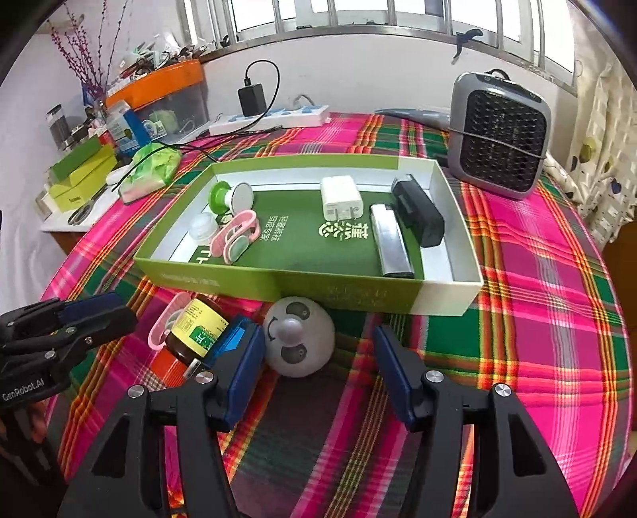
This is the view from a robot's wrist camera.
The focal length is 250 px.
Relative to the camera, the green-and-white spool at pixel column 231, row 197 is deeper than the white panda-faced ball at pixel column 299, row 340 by 0.081 m.
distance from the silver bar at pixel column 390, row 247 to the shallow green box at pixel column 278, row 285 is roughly 0.081 m
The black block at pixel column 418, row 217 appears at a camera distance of 0.164 m.
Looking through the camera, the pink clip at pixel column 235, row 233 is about 0.178 m away.
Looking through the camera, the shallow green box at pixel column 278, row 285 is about 0.138 m away.
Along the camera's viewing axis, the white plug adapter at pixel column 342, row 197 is 0.190 m out.
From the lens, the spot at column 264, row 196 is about 0.238 m away.
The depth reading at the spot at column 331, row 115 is 0.426 m.
